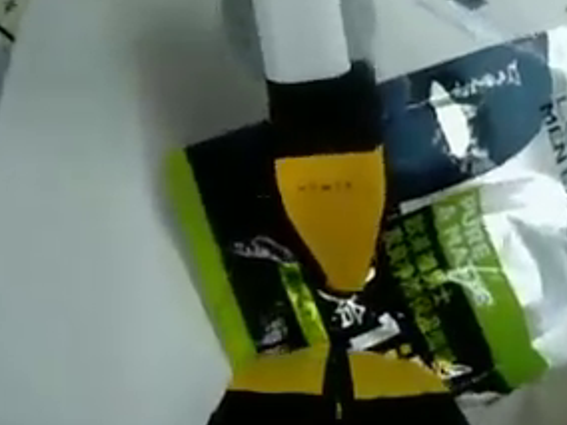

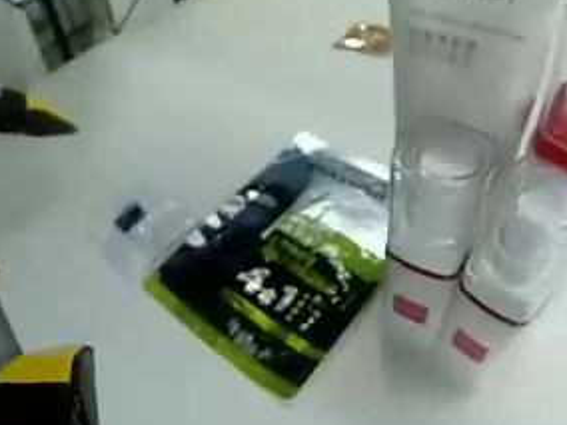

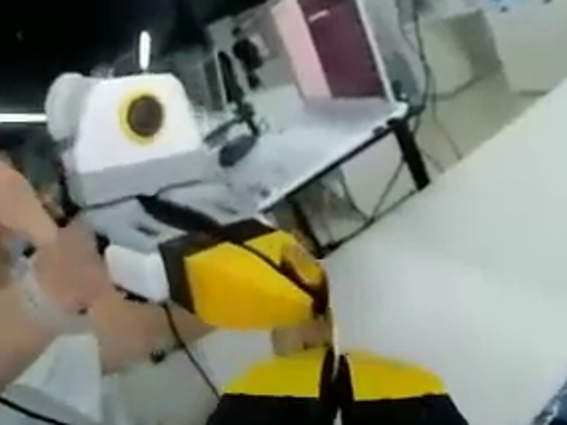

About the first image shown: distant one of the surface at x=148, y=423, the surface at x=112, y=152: The surface at x=112, y=152.
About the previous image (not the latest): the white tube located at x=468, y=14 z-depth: 10.3 centimetres.
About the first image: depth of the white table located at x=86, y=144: 17.2 centimetres.
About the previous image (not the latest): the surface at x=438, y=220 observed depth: 11.7 centimetres.
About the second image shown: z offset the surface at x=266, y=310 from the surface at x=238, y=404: 3.1 centimetres.
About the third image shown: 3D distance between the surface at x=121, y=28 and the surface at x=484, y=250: 447.9 centimetres.
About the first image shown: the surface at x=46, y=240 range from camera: 14.9 centimetres.
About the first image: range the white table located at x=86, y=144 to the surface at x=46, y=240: 4.7 centimetres.
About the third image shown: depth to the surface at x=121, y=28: 395.6 centimetres.
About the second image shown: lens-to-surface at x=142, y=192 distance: 30.7 centimetres.
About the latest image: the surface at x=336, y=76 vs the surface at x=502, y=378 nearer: The surface at x=502, y=378.
